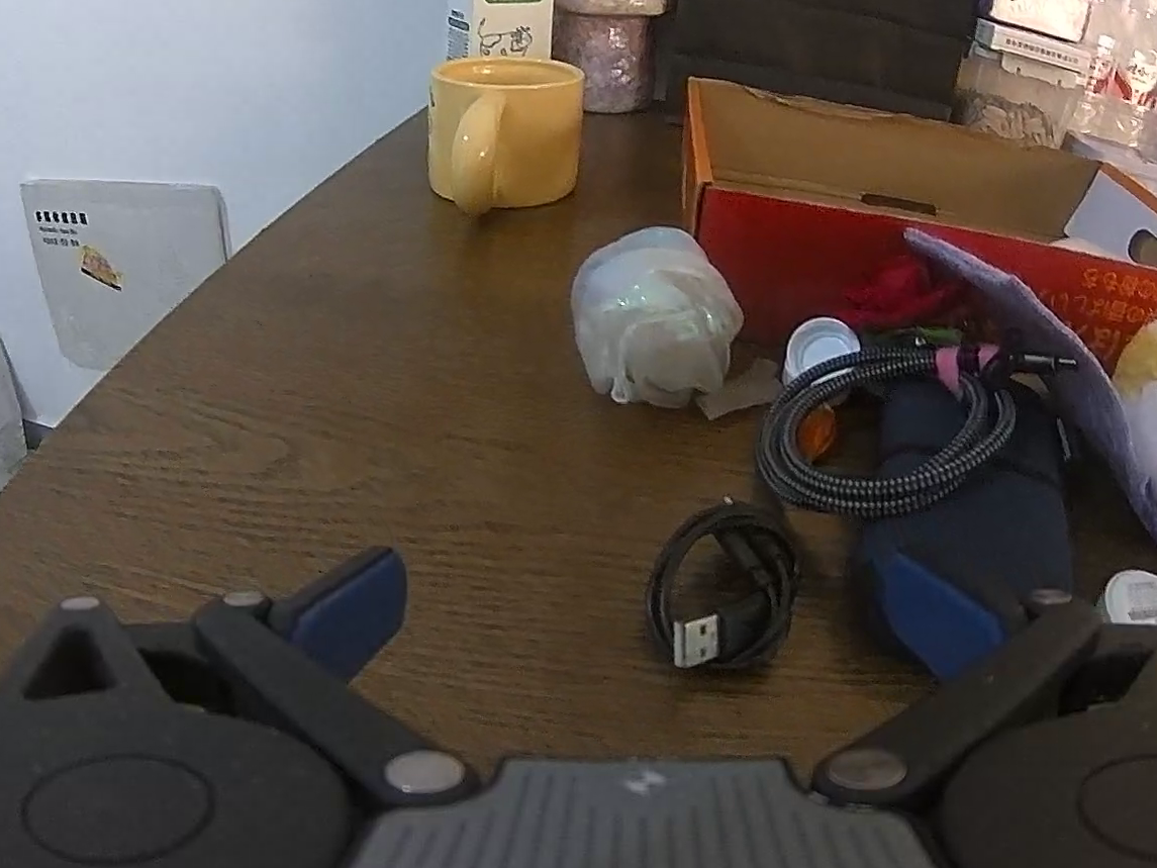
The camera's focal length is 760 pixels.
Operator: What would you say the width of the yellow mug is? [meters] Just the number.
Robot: 0.092
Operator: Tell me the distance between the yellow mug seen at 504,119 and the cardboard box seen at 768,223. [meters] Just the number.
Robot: 0.187
